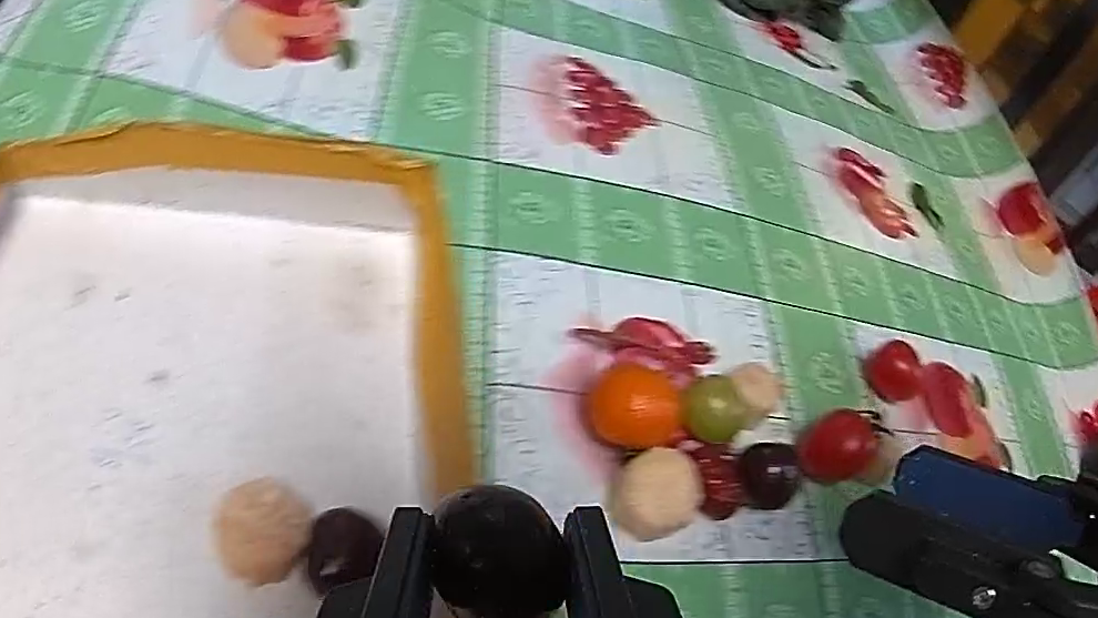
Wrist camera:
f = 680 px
(1) If the image is covered over from the bottom upward, is the pale peeled fruit @ (261,517) hidden before the pale beige fruit @ (760,387)?
Solution: yes
(2) If you traced a finger across the picture starting from its right side, would it hit the pale beige fruit @ (760,387) after the pale peeled fruit @ (261,517)?
Solution: no
(3) To push the dark round fruit @ (765,467) toward the pale peeled fruit @ (261,517), which side of the dark round fruit @ (765,467) does my hand go on, right or left, from the camera's view?
Solution: right
(4) The pale beige fruit @ (760,387) would vanish from the frame earliest under a pan in which direction, right or left?
Solution: left
